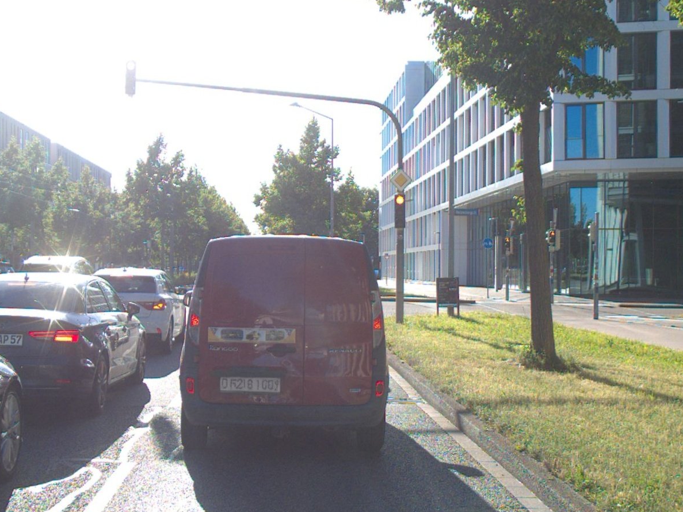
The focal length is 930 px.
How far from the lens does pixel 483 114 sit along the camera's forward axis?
68538 millimetres

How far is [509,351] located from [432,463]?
900 centimetres

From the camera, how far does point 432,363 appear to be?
539 inches

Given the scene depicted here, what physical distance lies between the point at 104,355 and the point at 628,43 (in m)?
9.11

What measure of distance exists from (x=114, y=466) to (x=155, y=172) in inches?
2431

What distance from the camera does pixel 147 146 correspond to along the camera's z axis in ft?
225

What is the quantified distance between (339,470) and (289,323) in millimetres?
1177

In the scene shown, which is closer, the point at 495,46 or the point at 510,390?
the point at 510,390

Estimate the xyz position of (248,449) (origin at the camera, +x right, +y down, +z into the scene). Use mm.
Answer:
(-775, 1522, 7658)

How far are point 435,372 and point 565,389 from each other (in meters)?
2.13

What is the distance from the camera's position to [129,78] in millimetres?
22958

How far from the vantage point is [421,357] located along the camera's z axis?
14.7 m

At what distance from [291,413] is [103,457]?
5.22ft

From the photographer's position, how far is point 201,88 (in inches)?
922

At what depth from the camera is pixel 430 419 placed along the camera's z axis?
9926mm

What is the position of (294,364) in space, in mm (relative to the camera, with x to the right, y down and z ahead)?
(-372, 826, 7421)

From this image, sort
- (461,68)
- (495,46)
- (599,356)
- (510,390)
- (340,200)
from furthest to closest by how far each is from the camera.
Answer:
(340,200)
(599,356)
(461,68)
(495,46)
(510,390)

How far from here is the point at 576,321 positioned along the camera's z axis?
29996 millimetres

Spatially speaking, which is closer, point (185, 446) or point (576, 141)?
point (185, 446)

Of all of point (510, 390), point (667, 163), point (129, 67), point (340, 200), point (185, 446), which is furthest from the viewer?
point (340, 200)

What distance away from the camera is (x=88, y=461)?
7260 millimetres

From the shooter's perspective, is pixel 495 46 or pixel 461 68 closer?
pixel 495 46

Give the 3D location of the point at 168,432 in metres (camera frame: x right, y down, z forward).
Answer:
(-1.61, 1.57, 8.56)
